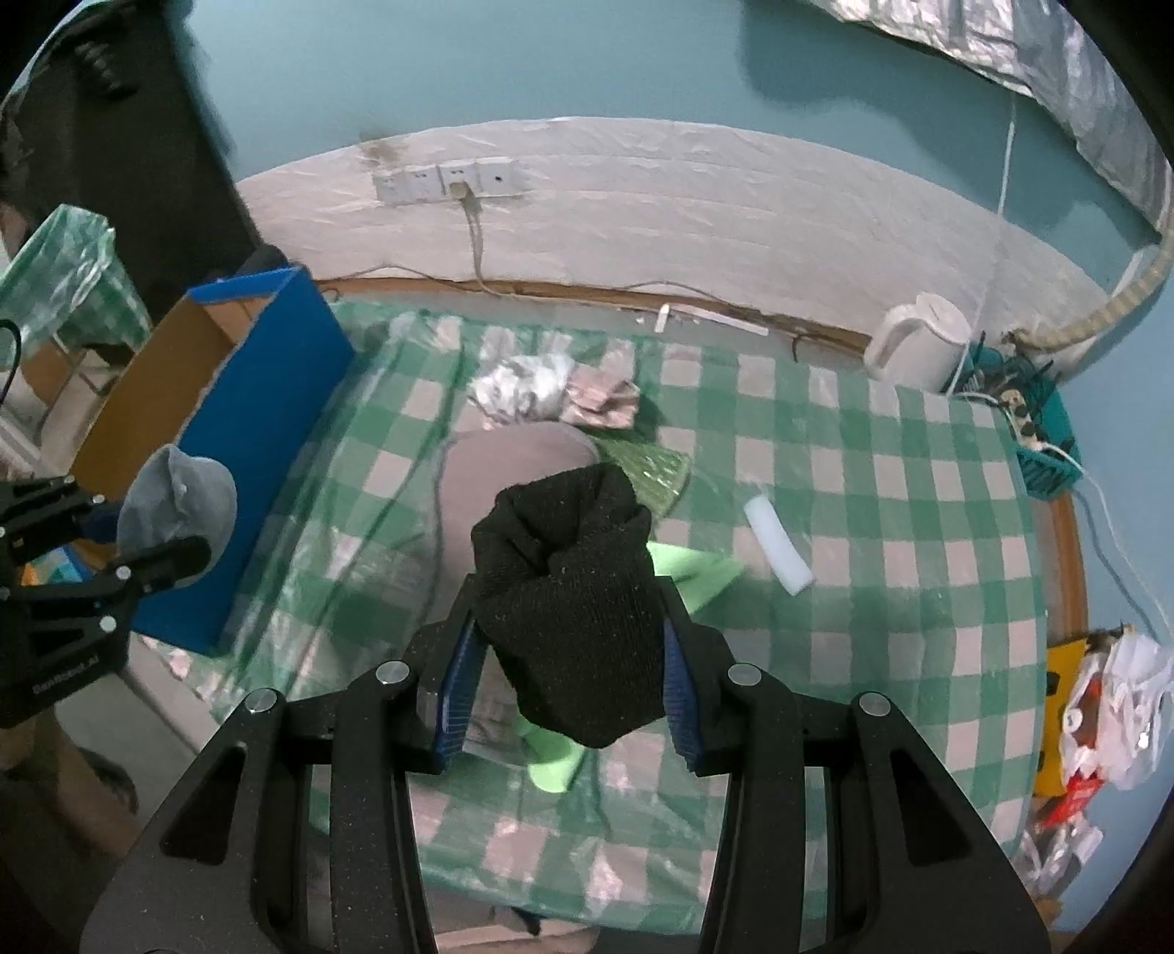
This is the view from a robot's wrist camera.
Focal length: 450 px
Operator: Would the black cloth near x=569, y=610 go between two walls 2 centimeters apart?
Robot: No
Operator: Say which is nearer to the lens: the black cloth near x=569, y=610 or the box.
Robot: The black cloth is closest.
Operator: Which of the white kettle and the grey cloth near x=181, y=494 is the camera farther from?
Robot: The white kettle is farther.
